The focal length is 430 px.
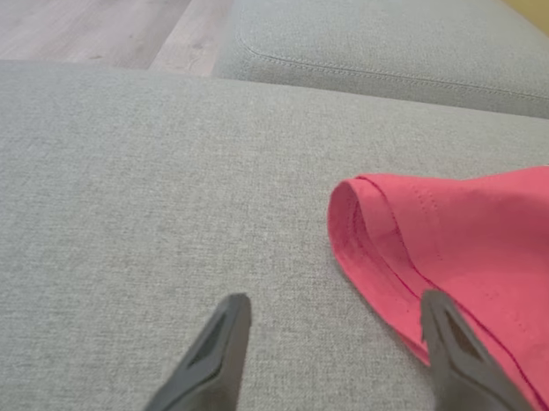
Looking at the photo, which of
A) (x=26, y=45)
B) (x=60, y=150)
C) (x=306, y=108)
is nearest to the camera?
(x=60, y=150)

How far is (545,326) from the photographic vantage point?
0.536ft

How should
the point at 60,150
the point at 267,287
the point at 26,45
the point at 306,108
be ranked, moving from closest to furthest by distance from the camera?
the point at 267,287
the point at 60,150
the point at 306,108
the point at 26,45

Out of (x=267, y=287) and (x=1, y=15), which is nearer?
(x=267, y=287)

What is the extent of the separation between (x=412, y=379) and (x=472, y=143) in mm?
213

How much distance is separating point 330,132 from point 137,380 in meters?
0.21

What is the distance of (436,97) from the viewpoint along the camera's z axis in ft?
1.79

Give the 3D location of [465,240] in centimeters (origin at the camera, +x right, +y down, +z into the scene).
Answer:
(8.4, 1.5, 18.1)

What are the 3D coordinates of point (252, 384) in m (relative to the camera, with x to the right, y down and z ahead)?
(-0.008, 0.064, 0.150)

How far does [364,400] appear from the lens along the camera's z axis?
145mm

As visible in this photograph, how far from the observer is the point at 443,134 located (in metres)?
0.32

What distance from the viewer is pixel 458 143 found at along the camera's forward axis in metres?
0.30

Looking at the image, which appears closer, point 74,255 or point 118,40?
point 74,255

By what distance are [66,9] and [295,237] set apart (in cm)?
174.1

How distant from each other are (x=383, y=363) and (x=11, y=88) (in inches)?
12.70

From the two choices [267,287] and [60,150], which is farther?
[60,150]

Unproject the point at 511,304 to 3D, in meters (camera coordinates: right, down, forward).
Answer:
(0.101, 0.042, 0.169)

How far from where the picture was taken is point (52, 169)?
0.811 ft

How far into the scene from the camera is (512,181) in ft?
0.60

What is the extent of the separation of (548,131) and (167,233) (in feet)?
1.06

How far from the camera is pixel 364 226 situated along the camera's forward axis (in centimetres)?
19.7

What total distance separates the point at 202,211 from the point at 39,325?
3.42 inches

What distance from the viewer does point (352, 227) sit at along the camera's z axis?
0.20m
